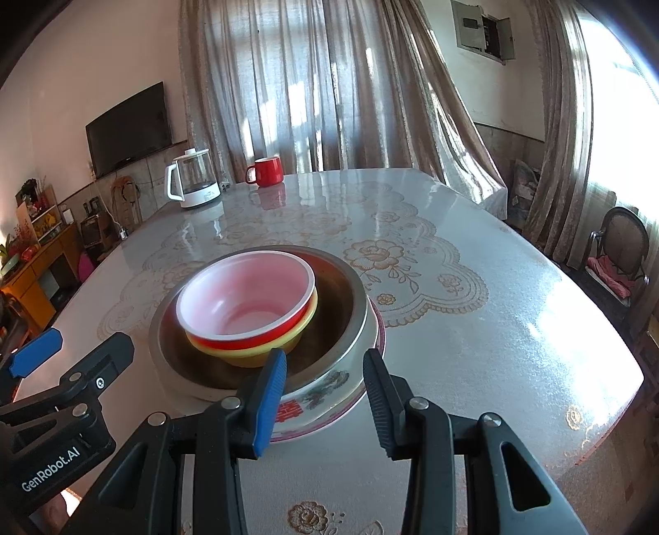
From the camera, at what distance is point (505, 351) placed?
204 millimetres

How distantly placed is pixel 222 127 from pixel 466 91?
83.16 inches

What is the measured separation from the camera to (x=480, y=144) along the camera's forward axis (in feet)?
4.683

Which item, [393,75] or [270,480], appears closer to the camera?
[270,480]

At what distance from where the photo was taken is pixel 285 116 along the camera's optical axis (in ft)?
4.965

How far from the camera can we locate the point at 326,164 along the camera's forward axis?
1786mm

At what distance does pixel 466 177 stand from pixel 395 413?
6.494ft

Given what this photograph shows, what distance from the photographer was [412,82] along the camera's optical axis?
1.259 meters

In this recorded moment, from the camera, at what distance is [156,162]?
64.78 inches

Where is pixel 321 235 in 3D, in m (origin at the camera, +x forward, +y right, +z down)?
(0.428, -0.004, -0.090)

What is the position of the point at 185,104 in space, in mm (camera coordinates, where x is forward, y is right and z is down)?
(1322, -1040, -1379)

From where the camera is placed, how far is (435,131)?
140.2cm

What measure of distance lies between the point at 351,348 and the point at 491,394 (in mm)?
144

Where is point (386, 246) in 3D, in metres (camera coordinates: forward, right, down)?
(0.381, 0.098, -0.064)

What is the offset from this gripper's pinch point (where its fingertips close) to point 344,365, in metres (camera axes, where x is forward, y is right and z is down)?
(0.026, 0.012, 0.013)

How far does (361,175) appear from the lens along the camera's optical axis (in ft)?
2.488

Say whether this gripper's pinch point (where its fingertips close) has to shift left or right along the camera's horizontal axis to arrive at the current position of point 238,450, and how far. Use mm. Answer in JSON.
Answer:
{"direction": "left", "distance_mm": 27}

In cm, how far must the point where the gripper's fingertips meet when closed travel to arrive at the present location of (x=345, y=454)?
8.8

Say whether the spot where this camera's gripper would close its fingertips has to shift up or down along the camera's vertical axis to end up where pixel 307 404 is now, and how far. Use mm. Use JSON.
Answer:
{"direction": "down", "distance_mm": 36}

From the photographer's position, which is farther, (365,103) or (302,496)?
(365,103)

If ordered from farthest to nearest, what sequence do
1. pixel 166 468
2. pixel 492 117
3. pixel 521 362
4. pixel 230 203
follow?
1. pixel 492 117
2. pixel 230 203
3. pixel 521 362
4. pixel 166 468

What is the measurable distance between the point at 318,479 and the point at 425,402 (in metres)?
0.121

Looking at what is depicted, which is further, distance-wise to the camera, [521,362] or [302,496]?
[521,362]

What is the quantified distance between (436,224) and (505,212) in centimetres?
188.8

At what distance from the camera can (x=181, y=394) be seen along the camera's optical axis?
0.130 meters

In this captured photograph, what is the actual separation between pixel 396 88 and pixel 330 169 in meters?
0.833

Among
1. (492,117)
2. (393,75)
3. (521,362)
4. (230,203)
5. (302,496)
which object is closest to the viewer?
(302,496)
